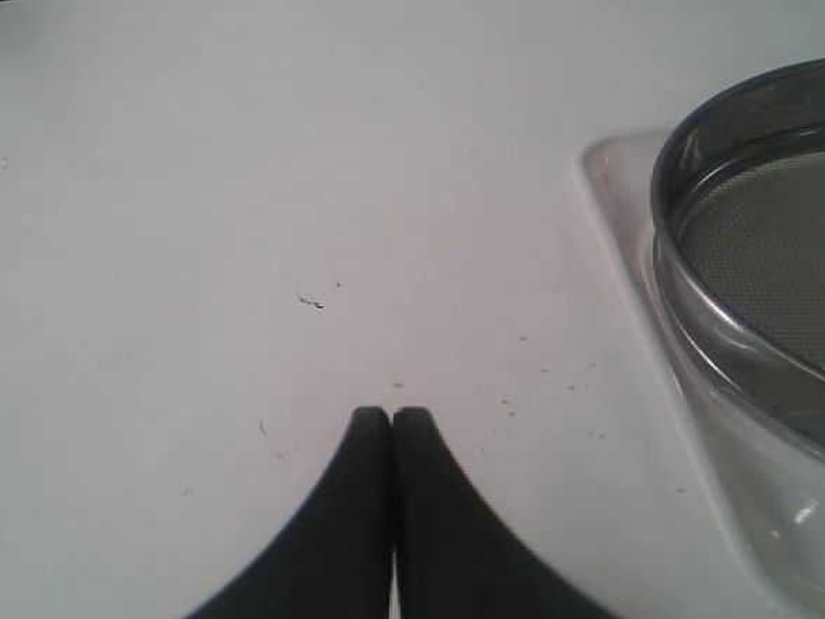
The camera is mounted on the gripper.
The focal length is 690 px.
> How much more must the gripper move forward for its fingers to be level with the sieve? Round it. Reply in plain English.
Moving straight along its axis, the tool tip reaches the level of the sieve after 23 cm.
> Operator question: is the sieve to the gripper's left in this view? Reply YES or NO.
NO
